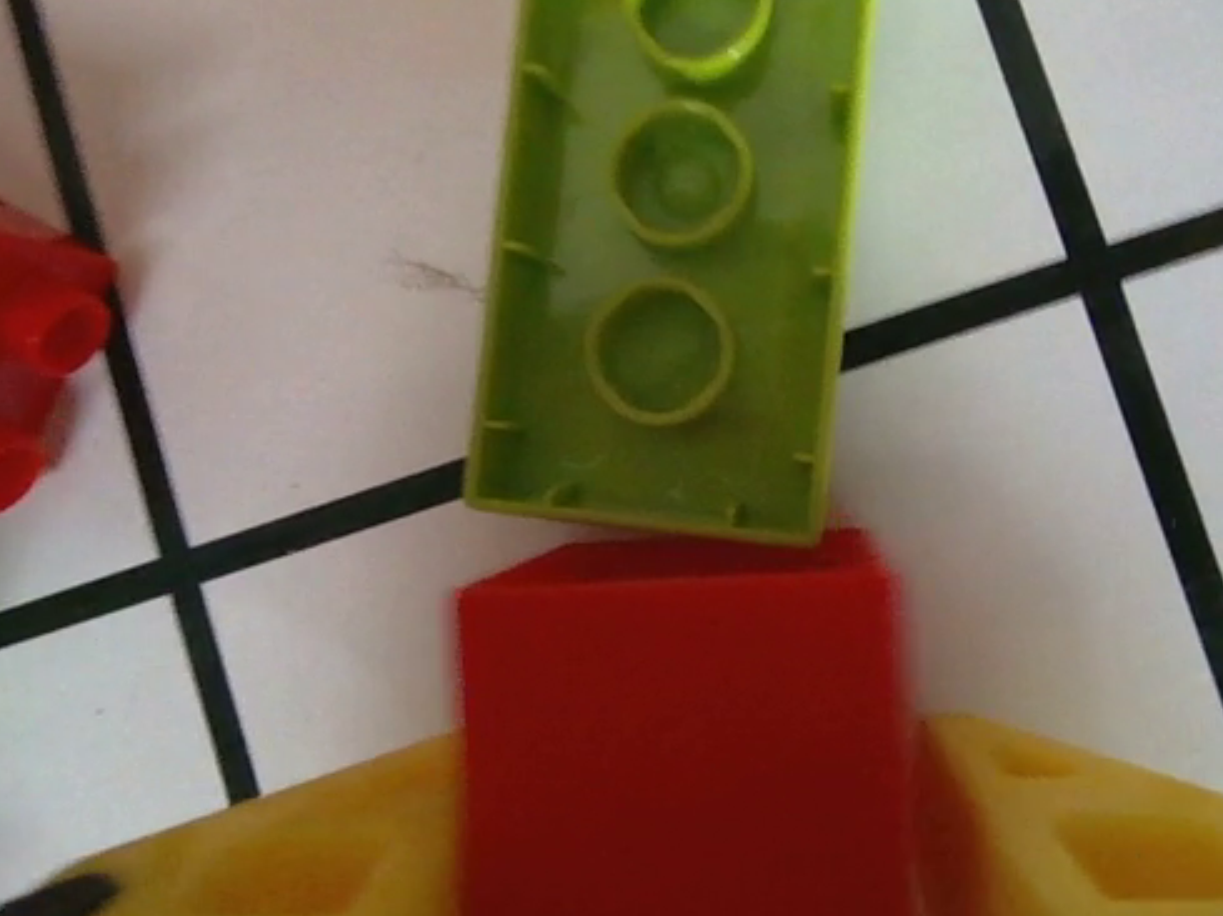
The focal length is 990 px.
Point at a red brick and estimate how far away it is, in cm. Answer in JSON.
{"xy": [684, 762], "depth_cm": 7.0}
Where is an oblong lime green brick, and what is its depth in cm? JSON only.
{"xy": [676, 173], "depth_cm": 9.6}
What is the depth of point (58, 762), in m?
0.107
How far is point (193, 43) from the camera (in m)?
0.107
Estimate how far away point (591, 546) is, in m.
0.096
